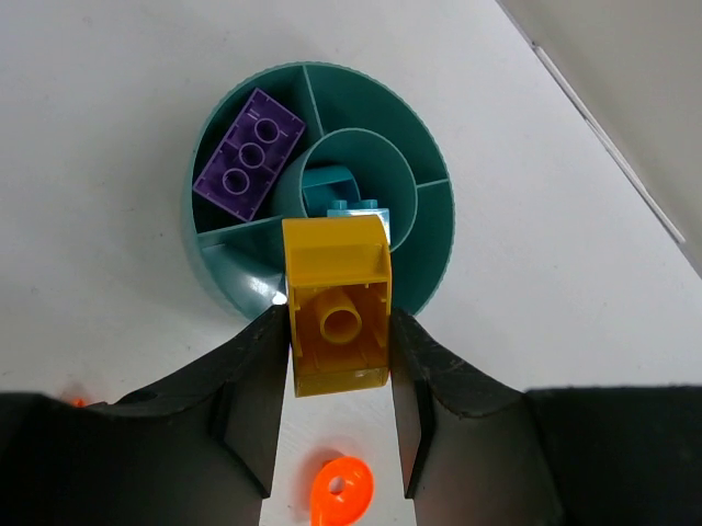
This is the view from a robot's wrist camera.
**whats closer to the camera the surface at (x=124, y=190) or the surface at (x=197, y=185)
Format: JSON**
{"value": "surface at (x=197, y=185)"}

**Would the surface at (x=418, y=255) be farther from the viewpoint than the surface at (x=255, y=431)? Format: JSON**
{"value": true}

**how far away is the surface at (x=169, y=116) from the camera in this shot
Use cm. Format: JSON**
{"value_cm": 27.5}

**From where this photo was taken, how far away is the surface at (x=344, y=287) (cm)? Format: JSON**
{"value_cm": 13.9}

